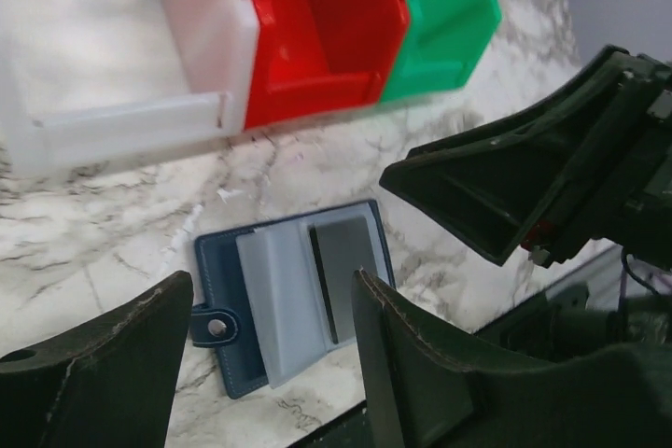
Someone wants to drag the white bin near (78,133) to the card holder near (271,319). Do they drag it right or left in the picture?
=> Right.
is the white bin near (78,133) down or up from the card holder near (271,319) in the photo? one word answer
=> Up.
